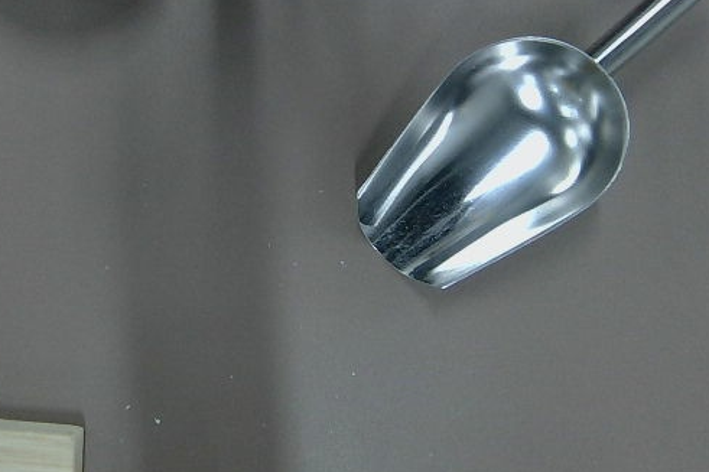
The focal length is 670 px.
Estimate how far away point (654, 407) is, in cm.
36.1
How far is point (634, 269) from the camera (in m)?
0.367
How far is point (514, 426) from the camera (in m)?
0.369
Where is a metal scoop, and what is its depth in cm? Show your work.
Pixel: (517, 142)
Edges: (513, 39), (602, 192)
Size in pixels = sqrt((602 - 513)^2 + (192 - 39)^2) = 177 px
Physical size: about 9.0 cm
Distance from the camera = focal length * physical size / size in pixels = 670 * 9.0 / 177 = 34.1 cm
